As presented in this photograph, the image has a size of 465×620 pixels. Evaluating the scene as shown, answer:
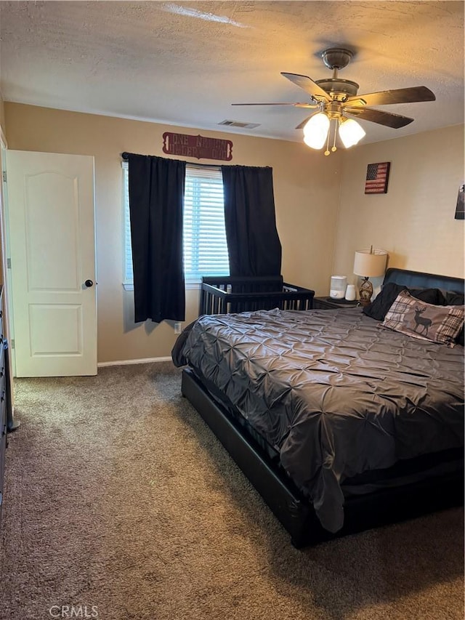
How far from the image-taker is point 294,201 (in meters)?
4.91

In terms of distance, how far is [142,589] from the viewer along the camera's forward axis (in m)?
1.77

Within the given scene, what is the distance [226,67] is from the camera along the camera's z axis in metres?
2.57

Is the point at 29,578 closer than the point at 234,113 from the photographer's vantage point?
Yes

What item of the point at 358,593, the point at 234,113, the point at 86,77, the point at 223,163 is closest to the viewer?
the point at 358,593

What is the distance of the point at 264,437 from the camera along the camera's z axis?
2.29m

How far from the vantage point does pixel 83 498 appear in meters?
2.32

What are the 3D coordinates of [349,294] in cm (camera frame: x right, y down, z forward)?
(133, -18, 471)

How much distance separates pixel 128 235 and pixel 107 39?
220 cm

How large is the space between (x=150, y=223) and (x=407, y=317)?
2570mm

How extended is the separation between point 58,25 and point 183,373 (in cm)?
253

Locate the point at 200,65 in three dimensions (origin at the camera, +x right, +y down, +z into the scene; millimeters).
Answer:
(-194, -1501, 2553)

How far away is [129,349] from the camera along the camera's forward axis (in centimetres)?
445

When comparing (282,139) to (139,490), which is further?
(282,139)

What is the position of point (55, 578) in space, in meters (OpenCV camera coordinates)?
(-0.76, 1.16, 1.79)

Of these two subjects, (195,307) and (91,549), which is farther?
(195,307)

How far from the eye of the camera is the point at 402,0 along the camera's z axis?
1.75 meters

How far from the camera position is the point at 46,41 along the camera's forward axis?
230 cm

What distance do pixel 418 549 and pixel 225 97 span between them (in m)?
3.19

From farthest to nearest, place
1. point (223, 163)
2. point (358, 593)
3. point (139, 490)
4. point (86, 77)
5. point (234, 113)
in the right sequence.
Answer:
point (223, 163)
point (234, 113)
point (86, 77)
point (139, 490)
point (358, 593)

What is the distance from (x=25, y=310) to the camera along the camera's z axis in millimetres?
3820

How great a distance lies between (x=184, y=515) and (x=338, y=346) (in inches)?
57.9

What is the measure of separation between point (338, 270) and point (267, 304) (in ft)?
4.39
